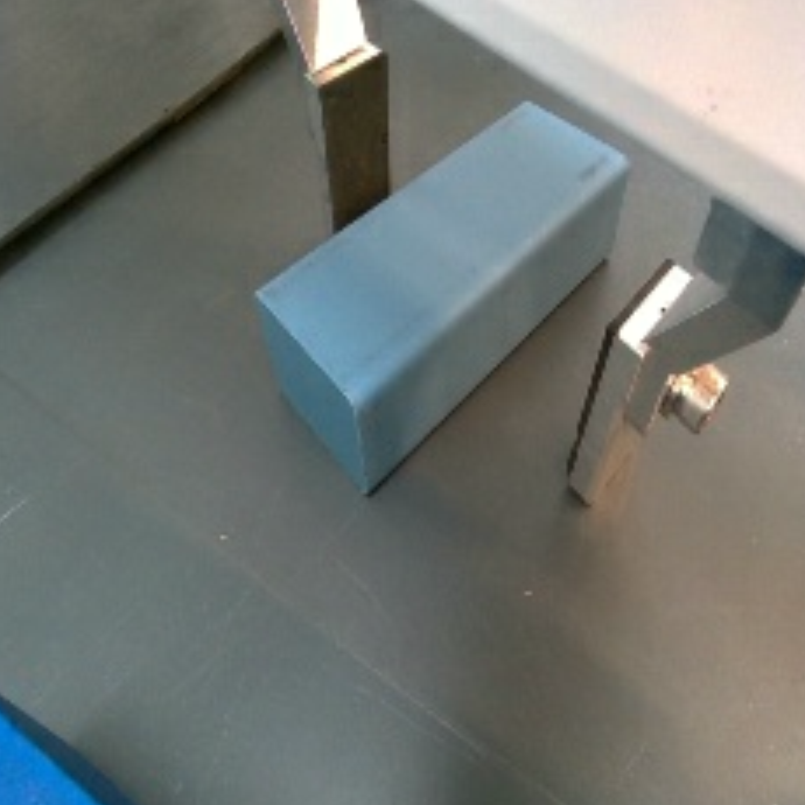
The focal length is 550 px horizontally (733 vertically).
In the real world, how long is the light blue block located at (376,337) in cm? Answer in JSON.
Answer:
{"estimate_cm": 10.0}
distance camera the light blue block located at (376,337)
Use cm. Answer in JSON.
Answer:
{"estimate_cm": 12.1}
